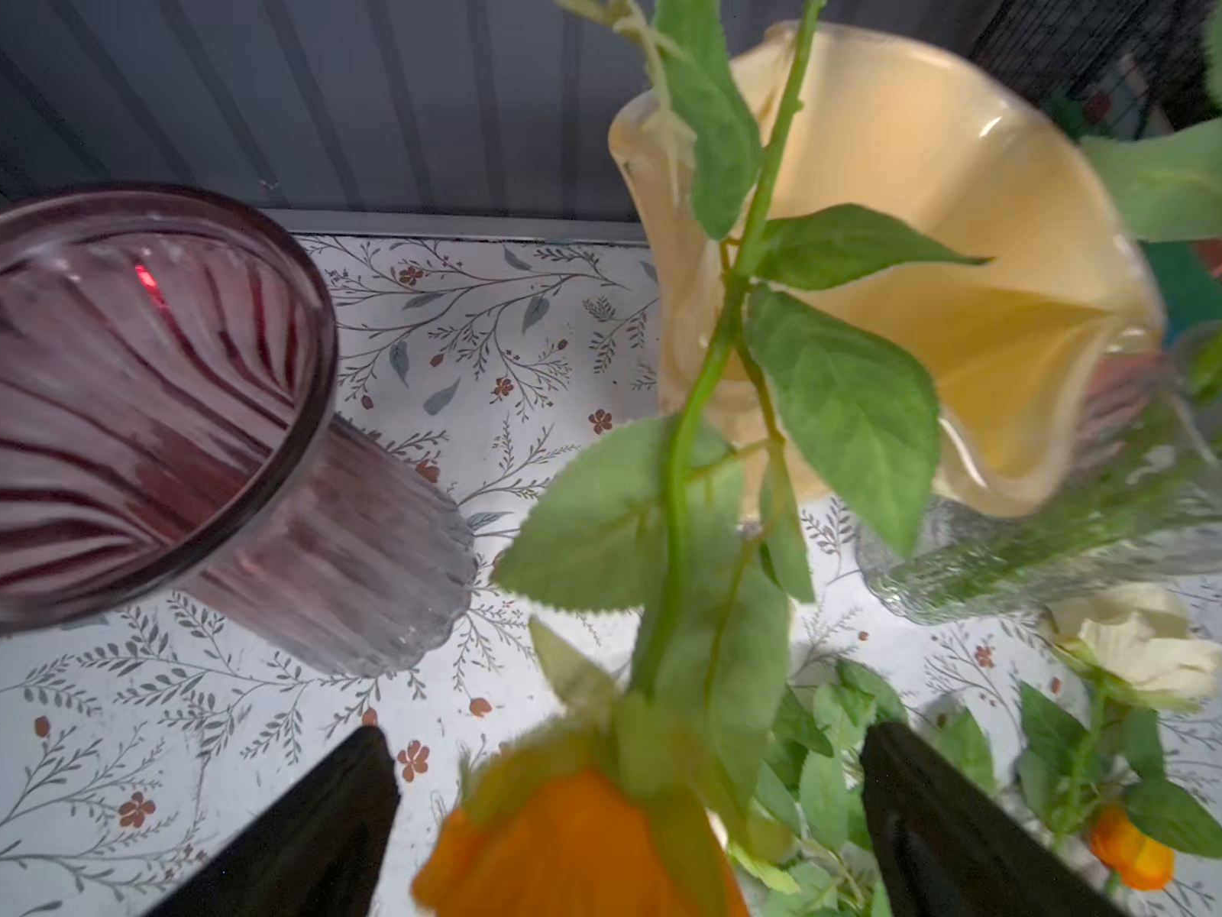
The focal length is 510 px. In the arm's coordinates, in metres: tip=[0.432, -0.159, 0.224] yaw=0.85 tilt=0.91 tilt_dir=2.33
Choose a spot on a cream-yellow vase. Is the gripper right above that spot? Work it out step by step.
Cream-yellow vase: at (916, 141)
Spot straight below the gripper: (581, 727)
Error right in the image ≈ 0.096 m
Error up in the image ≈ 0.163 m
Image right, in the arm's axes = (cos(yaw), sin(yaw)) = (cos(0.85), sin(0.85)) = (0.660, 0.751)
Image up, in the arm's axes = (-sin(yaw), cos(yaw)) = (-0.751, 0.660)
Move = error right × image right + error up × image up = 0.096 × (0.660, 0.751) + 0.163 × (-0.751, 0.660) = (-0.059, 0.180) m
New position = tip + move = (0.432, -0.159) + (-0.059, 0.180) = (0.373, 0.021) m
Length of the move = √((-0.059)² + 0.180²) = 0.189 m
Lined up (within 0.02 m)? 0.189 ≥ 0.02, so no
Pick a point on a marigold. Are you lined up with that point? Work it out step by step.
Marigold: at (1125, 848)
Spot straight below the gripper: (581, 727)
Error right in the image ≈ 0.281 m
Error up in the image ≈ -0.054 m
Image right, in the arm's axes = (cos(yaw), sin(yaw)) = (cos(0.85), sin(0.85)) = (0.660, 0.751)
Image up, in the arm's axes = (-sin(yaw), cos(yaw)) = (-0.751, 0.660)
Move = error right × image right + error up × image up = 0.281 × (0.660, 0.751) + (-0.054) × (-0.751, 0.660) = (0.226, 0.175) m
New position = tip + move = (0.432, -0.159) + (0.226, 0.175) = (0.658, 0.016) m
Length of the move = √(0.226² + 0.175²) = 0.286 m
Lined up (within 0.02 m)? 0.286 ≥ 0.02, so no
